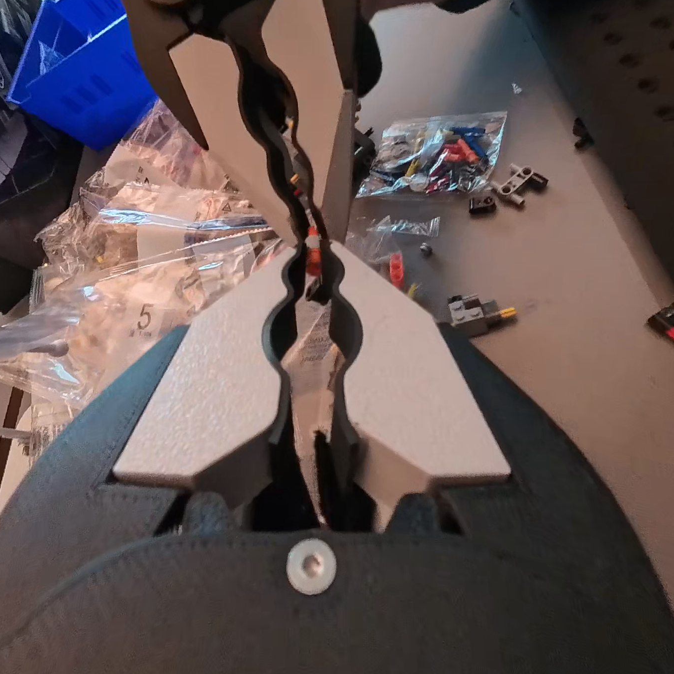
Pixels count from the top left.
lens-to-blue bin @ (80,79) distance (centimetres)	37.3
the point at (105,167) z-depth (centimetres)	37.6
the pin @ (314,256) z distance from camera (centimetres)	13.5
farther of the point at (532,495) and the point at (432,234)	point at (432,234)
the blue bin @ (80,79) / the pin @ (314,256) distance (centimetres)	42.8
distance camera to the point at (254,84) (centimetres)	15.1
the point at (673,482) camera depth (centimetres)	18.6
